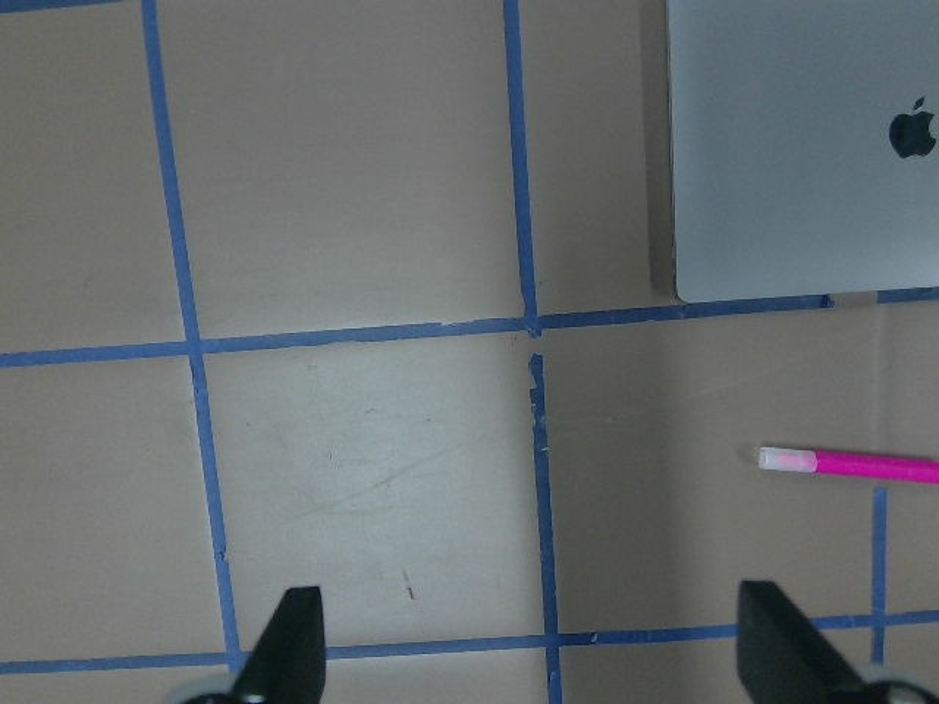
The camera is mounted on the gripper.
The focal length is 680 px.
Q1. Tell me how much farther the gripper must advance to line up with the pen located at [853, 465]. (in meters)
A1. 0.314 metres.

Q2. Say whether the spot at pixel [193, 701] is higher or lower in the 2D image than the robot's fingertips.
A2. Lower.

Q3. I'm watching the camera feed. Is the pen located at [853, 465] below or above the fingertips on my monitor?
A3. Above.

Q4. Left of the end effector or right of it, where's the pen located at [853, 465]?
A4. Right.

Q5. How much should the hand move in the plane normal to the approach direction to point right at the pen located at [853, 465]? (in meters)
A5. Right 0.251 metres, down 0.056 metres.

